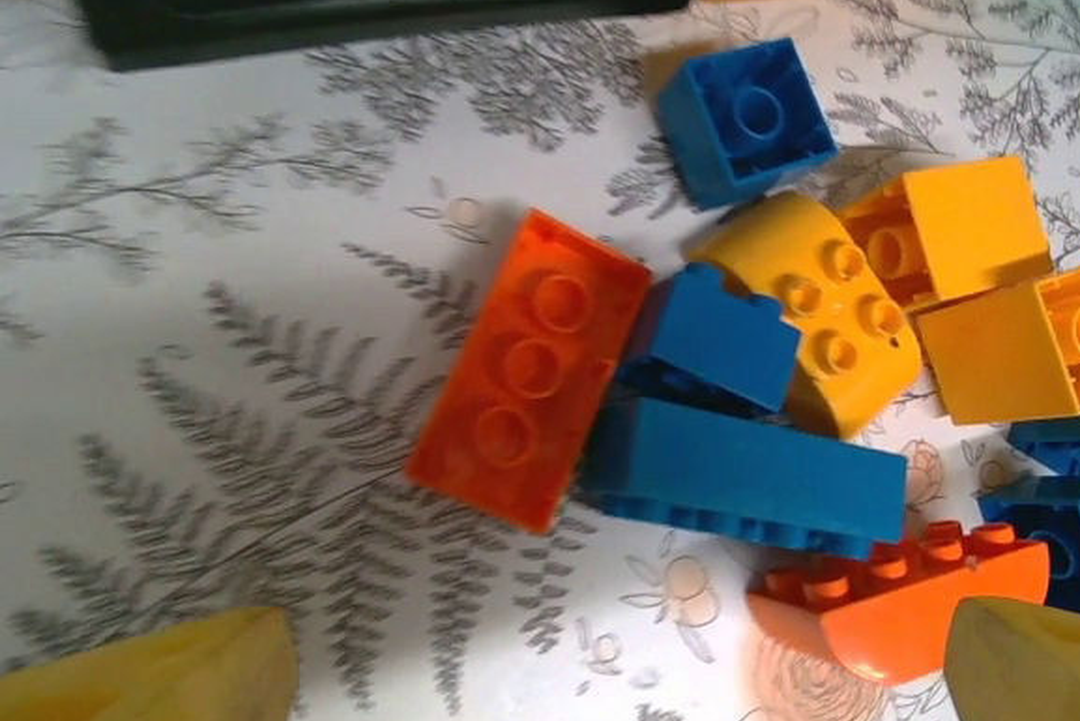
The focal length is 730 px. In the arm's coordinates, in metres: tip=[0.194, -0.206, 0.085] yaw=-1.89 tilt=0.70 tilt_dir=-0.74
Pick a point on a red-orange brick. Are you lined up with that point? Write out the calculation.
Red-orange brick: pixel (528, 369)
Spot straight below the gripper: (510, 580)
Error right in the picture ≈ 0.001 m
Error up in the picture ≈ 0.045 m
Picture right, in the arm's axes = (cos(yaw), sin(yaw)) = (cos(-1.89), sin(-1.89)) = (-0.314, -0.949)
Picture up, in the arm's axes = (-sin(yaw), cos(yaw)) = (0.949, -0.314)
Move = error right × picture right + error up × picture up = 0.001 × (-0.314, -0.949) + 0.045 × (0.949, -0.314) = (0.042, -0.015) m
New position = tip + move = (0.194, -0.206) + (0.042, -0.015) = (0.236, -0.221) m
Length of the move = √(0.042² + (-0.015)²) = 0.045 m
Lined up (within 0.02 m)? 0.045 ≥ 0.02, so no
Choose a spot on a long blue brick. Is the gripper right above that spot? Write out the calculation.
Long blue brick: pixel (749, 472)
Spot straight below the gripper: (510, 580)
Error right in the picture ≈ 0.042 m
Error up in the picture ≈ 0.022 m
Picture right, in the arm's axes = (cos(yaw), sin(yaw)) = (cos(-1.89), sin(-1.89)) = (-0.314, -0.949)
Picture up, in the arm's axes = (-sin(yaw), cos(yaw)) = (0.949, -0.314)
Move = error right × picture right + error up × picture up = 0.042 × (-0.314, -0.949) + 0.022 × (0.949, -0.314) = (0.008, -0.047) m
New position = tip + move = (0.194, -0.206) + (0.008, -0.047) = (0.202, -0.253) m
Length of the move = √(0.008² + (-0.047)²) = 0.048 m
Lined up (within 0.02 m)? 0.048 ≥ 0.02, so no
